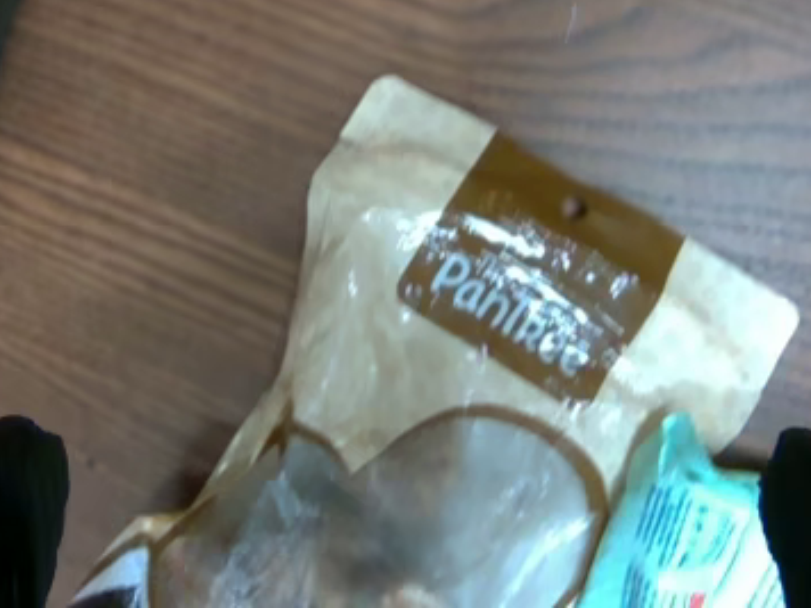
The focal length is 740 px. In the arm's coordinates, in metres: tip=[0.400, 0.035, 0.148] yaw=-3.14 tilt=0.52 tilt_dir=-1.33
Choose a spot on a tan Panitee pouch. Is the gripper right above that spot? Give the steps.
Tan Panitee pouch: at (518, 322)
Spot straight below the gripper: (458, 332)
Gap right in the picture ≈ 0.018 m
Gap up in the picture ≈ 0.004 m
Picture right, in the arm's axes = (cos(yaw), sin(yaw)) = (cos(-3.14), sin(-3.14)) = (-1.000, -0.002)
Picture up, in the arm's axes = (-sin(yaw), cos(yaw)) = (0.002, -1.000)
Move = gap right · picture right + gap up · picture up = 0.018 · (-1.000, -0.002) + 0.004 · (0.002, -1.000) = (-0.018, -0.004) m
Goal = tip + move = (0.400, 0.035) + (-0.018, -0.004) = (0.382, 0.031) m
Length of the move = √((-0.018)² + (-0.004)²) = 0.018 m
Lined up (within 0.02 m)? 0.018 < 0.02, so yes
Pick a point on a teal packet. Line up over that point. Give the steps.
Teal packet: at (684, 559)
Spot straight below the gripper: (458, 332)
Gap right in the picture ≈ 0.064 m
Gap up in the picture ≈ -0.060 m
Picture right, in the arm's axes = (cos(yaw), sin(yaw)) = (cos(-3.14), sin(-3.14)) = (-1.000, -0.002)
Picture up, in the arm's axes = (-sin(yaw), cos(yaw)) = (0.002, -1.000)
Move = gap right · picture right + gap up · picture up = 0.064 · (-1.000, -0.002) + (-0.060) · (0.002, -1.000) = (-0.064, 0.060) m
Goal = tip + move = (0.400, 0.035) + (-0.064, 0.060) = (0.336, 0.095) m
Length of the move = √((-0.064)² + 0.060²) = 0.088 m
Lined up to begin with (within 0.02 m)? 0.088 ≥ 0.02, so no
